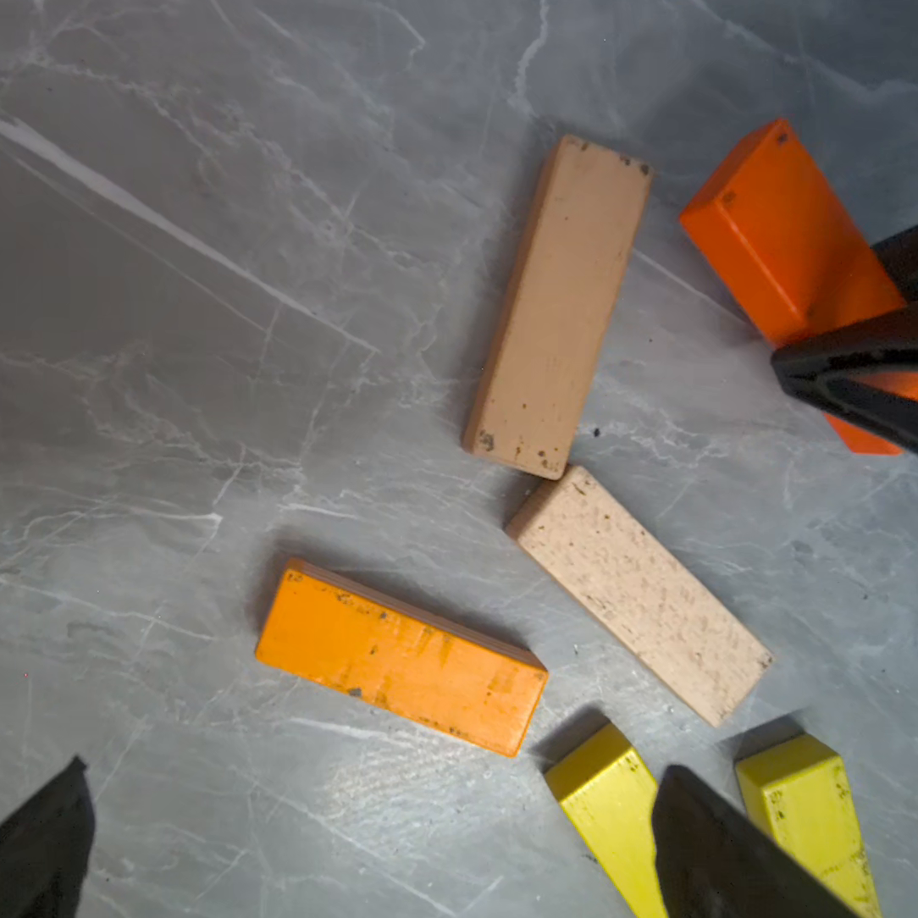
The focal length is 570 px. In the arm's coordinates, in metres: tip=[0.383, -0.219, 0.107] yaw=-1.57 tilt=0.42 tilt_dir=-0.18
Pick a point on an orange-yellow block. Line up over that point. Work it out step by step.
Orange-yellow block: pixel (341, 636)
Spot straight below the gripper: (359, 645)
Error right in the picture ≈ -0.005 m
Error up in the picture ≈ 0.003 m
Picture right, in the arm's axes = (cos(yaw), sin(yaw)) = (cos(-1.57), sin(-1.57)) = (0.001, -1.000)
Picture up, in the arm's axes = (-sin(yaw), cos(yaw)) = (1.000, 0.001)
Move = error right × picture right + error up × picture up = -0.005 × (0.001, -1.000) + 0.003 × (1.000, 0.001) = (0.003, 0.005) m
New position = tip + move = (0.383, -0.219) + (0.003, 0.005) = (0.386, -0.214) m
Distance to move = √(0.003² + 0.005²) = 0.006 m
Lined up already (within 0.02 m)? 0.006 < 0.02, so yes
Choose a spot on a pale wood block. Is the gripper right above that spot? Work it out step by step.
Pale wood block: pixel (578, 533)
Spot straight below the gripper: (359, 645)
Error right in the picture ≈ 0.065 m
Error up in the picture ≈ 0.030 m
Picture right, in the arm's axes = (cos(yaw), sin(yaw)) = (cos(-1.57), sin(-1.57)) = (0.001, -1.000)
Picture up, in the arm's axes = (-sin(yaw), cos(yaw)) = (1.000, 0.001)
Move = error right × picture right + error up × picture up = 0.065 × (0.001, -1.000) + 0.030 × (1.000, 0.001) = (0.030, -0.065) m
New position = tip + move = (0.383, -0.219) + (0.030, -0.065) = (0.413, -0.284) m
Distance to move = √(0.030² + (-0.065)²) = 0.072 m
Lined up (within 0.02 m)? 0.072 ≥ 0.02, so no
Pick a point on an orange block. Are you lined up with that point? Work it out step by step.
Orange block: pixel (765, 219)
Spot straight below the gripper: (359, 645)
Error right in the picture ≈ 0.105 m
Error up in the picture ≈ 0.109 m
Picture right, in the arm's axes = (cos(yaw), sin(yaw)) = (cos(-1.57), sin(-1.57)) = (0.001, -1.000)
Picture up, in the arm's axes = (-sin(yaw), cos(yaw)) = (1.000, 0.001)
Move = error right × picture right + error up × picture up = 0.105 × (0.001, -1.000) + 0.109 × (1.000, 0.001) = (0.109, -0.105) m
New position = tip + move = (0.383, -0.219) + (0.109, -0.105) = (0.492, -0.324) m
Distance to move = √(0.109² + (-0.105)²) = 0.151 m
Lined up (within 0.02 m)? 0.151 ≥ 0.02, so no
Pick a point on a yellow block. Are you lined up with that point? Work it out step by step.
Yellow block: pixel (793, 780)
Spot straight below the gripper: (359, 645)
Error right in the picture ≈ 0.139 m
Error up in the picture ≈ -0.046 m
Picture right, in the arm's axes = (cos(yaw), sin(yaw)) = (cos(-1.57), sin(-1.57)) = (0.001, -1.000)
Picture up, in the arm's axes = (-sin(yaw), cos(yaw)) = (1.000, 0.001)
Move = error right × picture right + error up × picture up = 0.139 × (0.001, -1.000) + (-0.046) × (1.000, 0.001) = (-0.046, -0.139) m
New position = tip + move = (0.383, -0.219) + (-0.046, -0.139) = (0.337, -0.358) m
Distance to move = √((-0.046)² + (-0.139)²) = 0.146 m
Lined up (within 0.02 m)? 0.146 ≥ 0.02, so no
